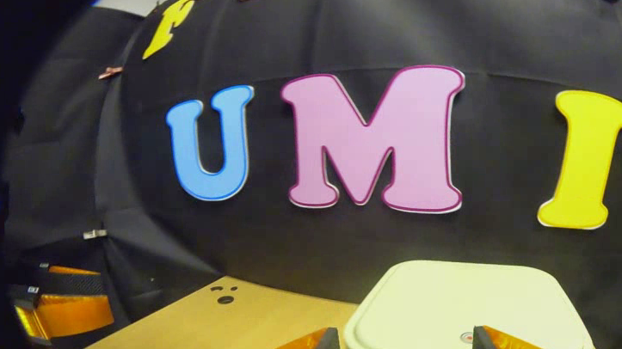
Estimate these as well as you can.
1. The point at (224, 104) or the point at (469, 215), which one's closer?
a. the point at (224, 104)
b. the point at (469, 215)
b
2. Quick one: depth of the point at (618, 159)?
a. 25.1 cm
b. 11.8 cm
a
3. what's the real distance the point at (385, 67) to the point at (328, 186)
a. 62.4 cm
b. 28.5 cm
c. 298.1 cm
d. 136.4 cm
b
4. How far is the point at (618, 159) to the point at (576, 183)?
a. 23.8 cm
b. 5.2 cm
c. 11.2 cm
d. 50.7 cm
c
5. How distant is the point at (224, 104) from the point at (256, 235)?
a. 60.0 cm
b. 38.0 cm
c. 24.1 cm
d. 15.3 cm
b
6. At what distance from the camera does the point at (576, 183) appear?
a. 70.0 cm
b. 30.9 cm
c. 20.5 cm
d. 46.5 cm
b
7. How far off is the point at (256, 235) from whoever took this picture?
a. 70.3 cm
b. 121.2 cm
a
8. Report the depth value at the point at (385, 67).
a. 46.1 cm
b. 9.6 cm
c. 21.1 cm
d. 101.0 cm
a
